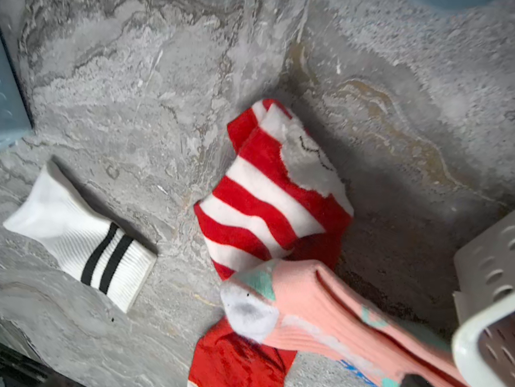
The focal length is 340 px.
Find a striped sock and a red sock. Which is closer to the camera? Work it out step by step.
Striped sock: pixel (100, 255), depth ≈ 30.2 cm
Red sock: pixel (277, 209), depth ≈ 19.8 cm
Depths: 19.8 < 30.2
Closer to the camera: red sock
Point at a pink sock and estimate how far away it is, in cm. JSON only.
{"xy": [291, 305], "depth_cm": 17.0}
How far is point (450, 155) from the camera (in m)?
0.190
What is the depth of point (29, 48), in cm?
30.1
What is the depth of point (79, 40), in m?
0.276
